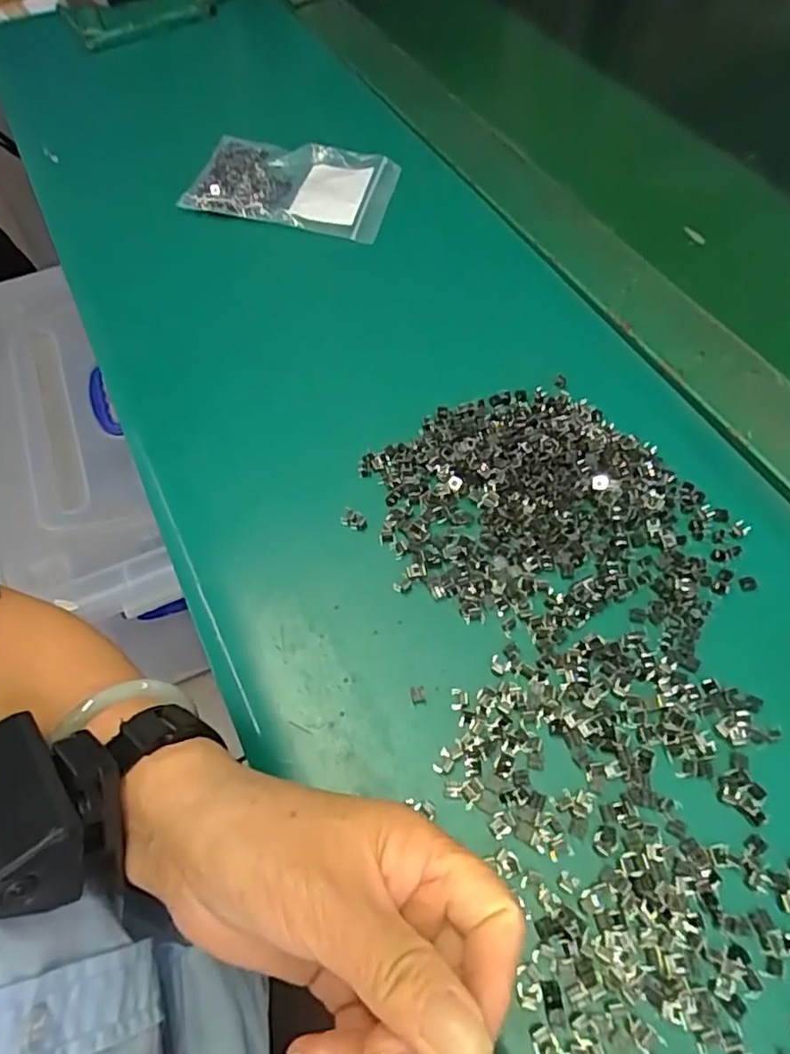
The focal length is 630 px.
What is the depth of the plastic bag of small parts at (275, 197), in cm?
48.8
